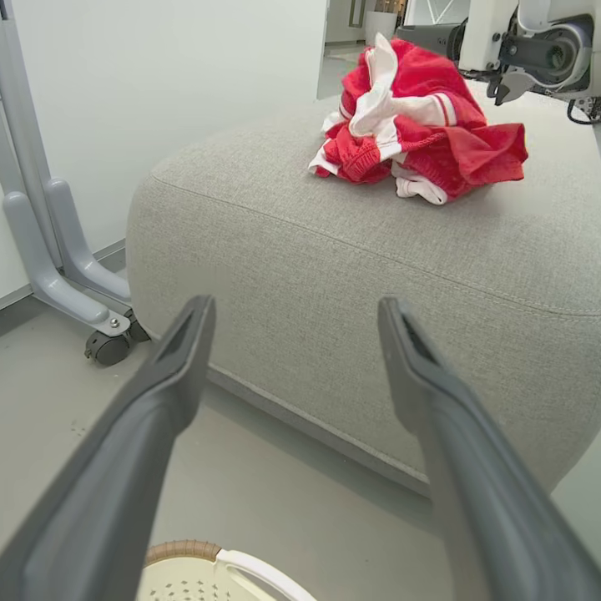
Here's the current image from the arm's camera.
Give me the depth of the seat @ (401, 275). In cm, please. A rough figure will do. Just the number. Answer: 36
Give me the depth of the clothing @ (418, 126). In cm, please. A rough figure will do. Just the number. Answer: 39
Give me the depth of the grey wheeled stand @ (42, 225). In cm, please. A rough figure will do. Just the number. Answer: 66
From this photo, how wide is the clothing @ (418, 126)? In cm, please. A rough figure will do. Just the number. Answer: 14
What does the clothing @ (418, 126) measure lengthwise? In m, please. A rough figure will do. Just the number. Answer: 0.20
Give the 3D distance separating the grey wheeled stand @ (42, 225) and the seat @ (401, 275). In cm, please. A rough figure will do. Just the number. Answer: 59
